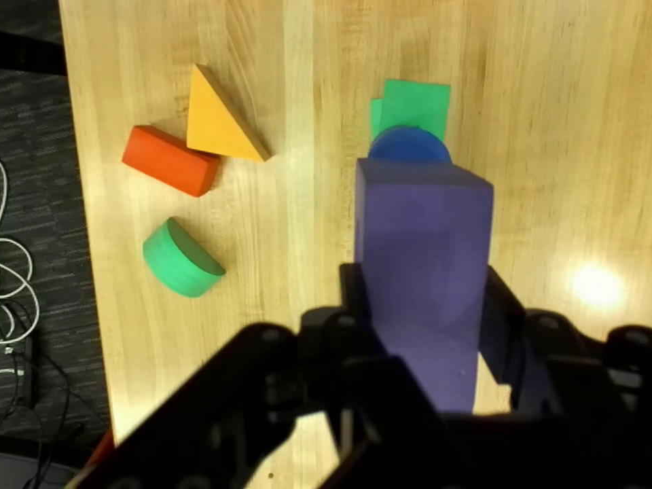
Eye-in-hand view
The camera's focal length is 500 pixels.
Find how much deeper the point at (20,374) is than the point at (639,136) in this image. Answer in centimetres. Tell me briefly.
By about 100.6 cm.
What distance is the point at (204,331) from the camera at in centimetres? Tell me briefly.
Estimated at 53.6 cm.
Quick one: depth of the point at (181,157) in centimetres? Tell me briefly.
Looks like 45.0 cm.
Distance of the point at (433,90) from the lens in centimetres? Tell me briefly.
It's about 28.1 cm away.
